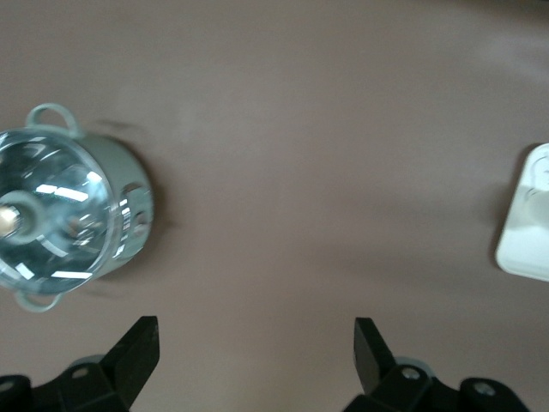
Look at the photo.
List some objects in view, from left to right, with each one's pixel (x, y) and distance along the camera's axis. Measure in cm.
1. pot with glass lid: [75, 205]; 54.8 cm
2. white plastic object: [522, 249]; 55.6 cm

